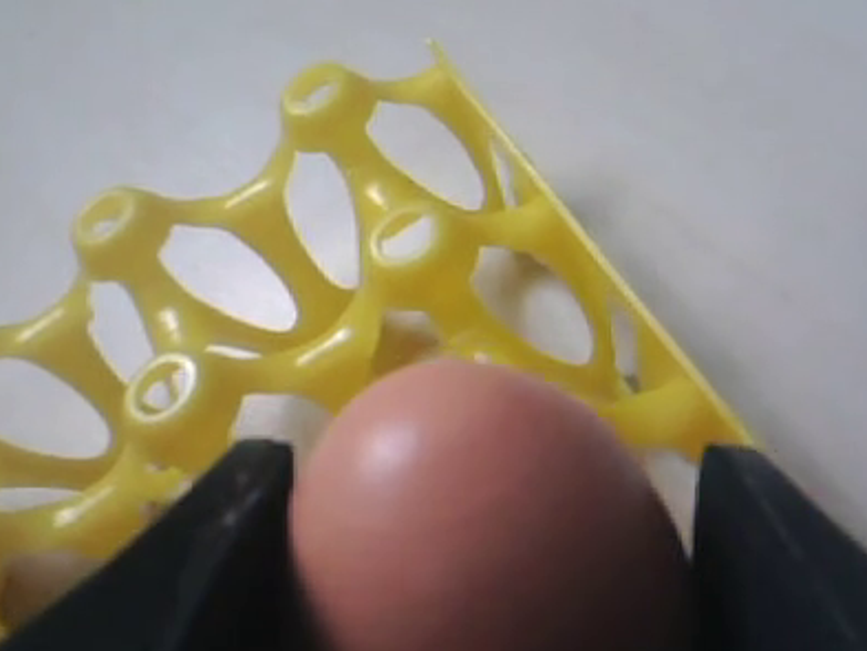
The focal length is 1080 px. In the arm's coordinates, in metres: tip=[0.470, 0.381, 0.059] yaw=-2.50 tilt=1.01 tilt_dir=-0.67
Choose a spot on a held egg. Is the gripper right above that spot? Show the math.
Held egg: pixel (477, 574)
Going straight down, the gripper lands at: (501, 519)
Gap right in the picture ~ 0.005 m (as if seen from straight overhead; perspective puts the point's pixel left of the landing spot)
Gap up in the picture ~ -0.012 m
Picture right, in the arm's axes = (cos(yaw), sin(yaw)) = (cos(-2.50), sin(-2.50)) = (-0.801, -0.598)
Picture up, in the arm's axes = (-sin(yaw), cos(yaw)) = (0.598, -0.801)
Move = gap right * picture right + gap up * picture up = 0.005 * (-0.801, -0.598) + (-0.012) * (0.598, -0.801) = (-0.011, 0.007) m
New position = tip + move = (0.470, 0.381) + (-0.011, 0.007) = (0.459, 0.388) m
Length of the move = sqrt((-0.011)**2 + 0.007**2) = 0.013 m
Lined up (within 0.02 m)? 0.013 < 0.02, so yes
